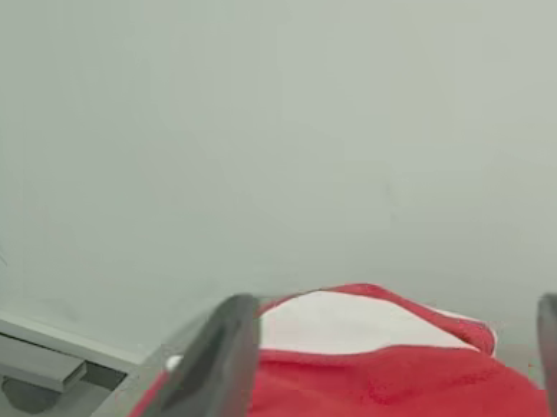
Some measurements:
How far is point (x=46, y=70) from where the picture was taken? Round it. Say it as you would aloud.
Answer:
Sixty-nine centimetres
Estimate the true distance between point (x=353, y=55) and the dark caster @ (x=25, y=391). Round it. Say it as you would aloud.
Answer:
Fifty-six centimetres
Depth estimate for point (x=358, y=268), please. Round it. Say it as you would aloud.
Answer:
Sixty-four centimetres
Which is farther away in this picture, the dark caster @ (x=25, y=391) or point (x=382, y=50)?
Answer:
The dark caster @ (x=25, y=391)
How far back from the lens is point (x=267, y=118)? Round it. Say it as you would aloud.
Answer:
Sixty-one centimetres
